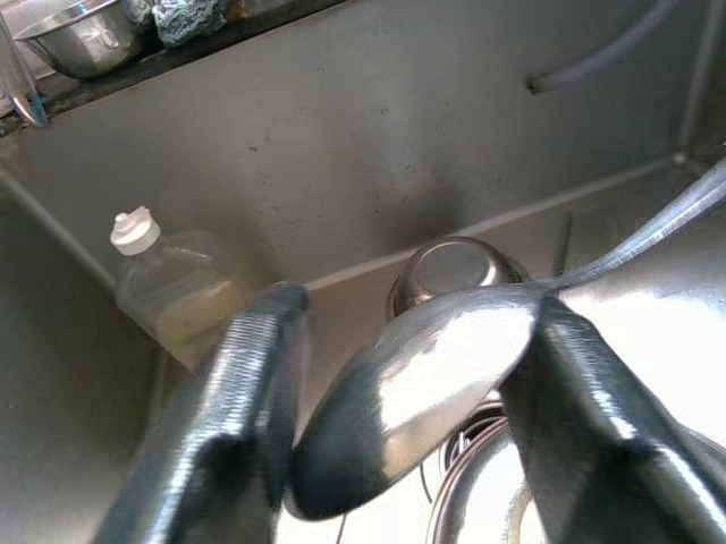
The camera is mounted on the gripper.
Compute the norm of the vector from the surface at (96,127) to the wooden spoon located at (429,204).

no wooden spoon in this image

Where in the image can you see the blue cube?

no blue cube in view

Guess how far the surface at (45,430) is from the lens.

27.5 cm

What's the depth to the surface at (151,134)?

31.0 cm

